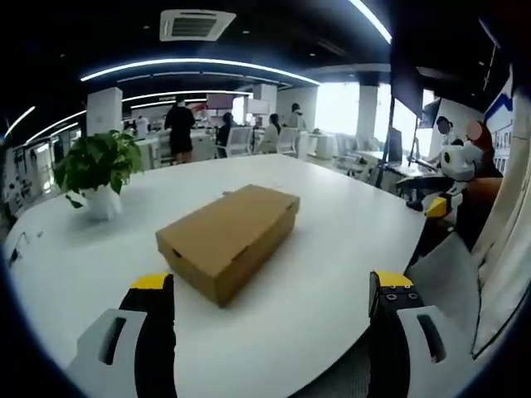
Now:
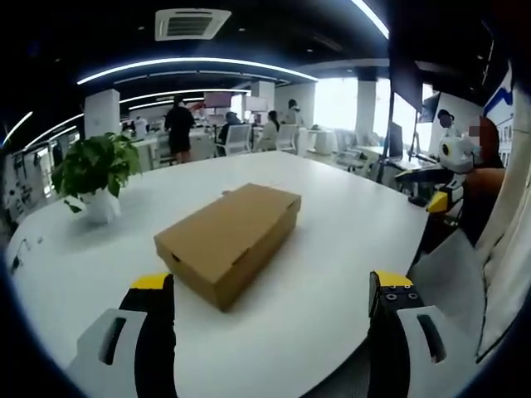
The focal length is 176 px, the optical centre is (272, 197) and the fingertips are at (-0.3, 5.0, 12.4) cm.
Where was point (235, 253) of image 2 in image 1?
[235, 249]
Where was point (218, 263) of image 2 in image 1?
[218, 259]
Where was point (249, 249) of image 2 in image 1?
[248, 246]
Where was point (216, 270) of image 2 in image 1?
[217, 265]
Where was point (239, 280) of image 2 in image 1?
[237, 277]
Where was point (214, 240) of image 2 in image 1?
[214, 238]
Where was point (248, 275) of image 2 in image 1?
[245, 274]
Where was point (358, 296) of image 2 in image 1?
[357, 298]
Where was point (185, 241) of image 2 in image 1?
[186, 238]
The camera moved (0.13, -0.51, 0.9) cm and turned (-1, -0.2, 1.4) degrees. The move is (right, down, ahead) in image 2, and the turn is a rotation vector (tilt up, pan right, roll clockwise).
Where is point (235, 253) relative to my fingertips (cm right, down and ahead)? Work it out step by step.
In image 1: (235, 249)
Lens distortion: small
Corrected for the turn = (235, 249) rotated by (1, 0.2, -1.4) degrees = (237, 247)
Shift in y = 247 − 253 = -6 px, too small to triangulate
Depth by eye ≈ 24.0 cm
Right of the camera ≈ -5.3 cm
Down from the camera ≈ 8.0 cm
Offset = (right, down, depth) − fingertips = (-5.3, 8.0, 24.0) − (-0.3, 5.0, 12.4) = (-5.0, 3.0, 11.6) cm
Between the fingers? no
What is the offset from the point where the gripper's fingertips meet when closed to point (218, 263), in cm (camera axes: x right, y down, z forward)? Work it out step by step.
In image 1: (218, 259)
Lens distortion: small
Corrected for the turn = (218, 259) rotated by (1, 0.2, -1.4) degrees = (220, 257)
Shift in y = 257 − 263 = -6 px, too small to triangulate
Depth by eye ≈ 21.9 cm
Right of the camera ≈ -7.3 cm
Down from the camera ≈ 8.9 cm
Offset = (right, down, depth) − fingertips = (-7.3, 8.9, 21.9) − (-0.3, 5.0, 12.4) = (-7.0, 3.9, 9.5) cm
Between the fingers? no
